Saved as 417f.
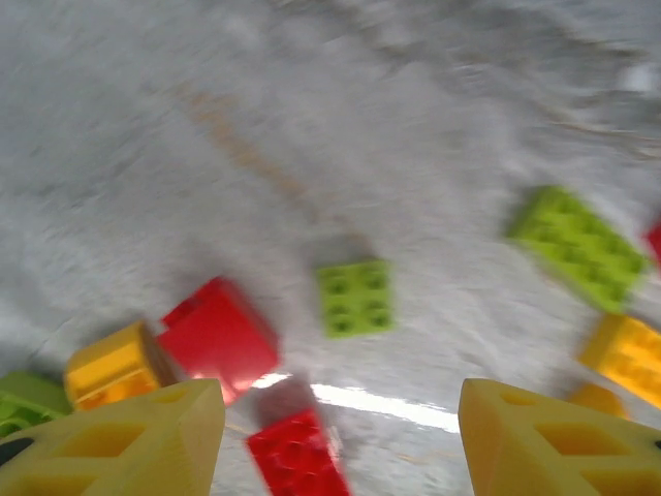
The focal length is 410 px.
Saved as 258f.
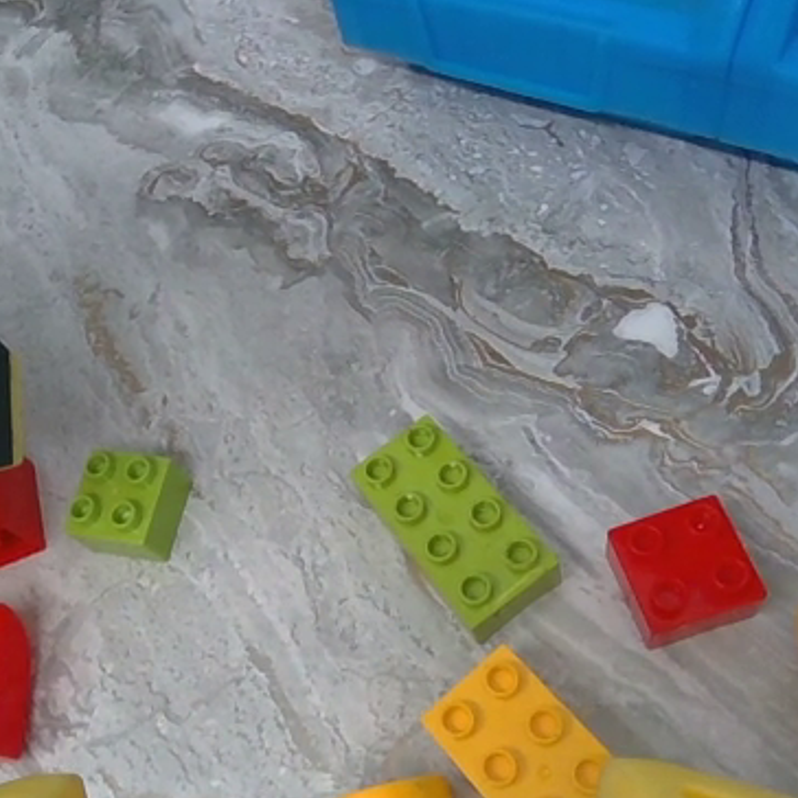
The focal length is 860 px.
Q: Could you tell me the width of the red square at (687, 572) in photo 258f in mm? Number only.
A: 34
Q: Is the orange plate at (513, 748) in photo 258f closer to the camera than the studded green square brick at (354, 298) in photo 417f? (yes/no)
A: No
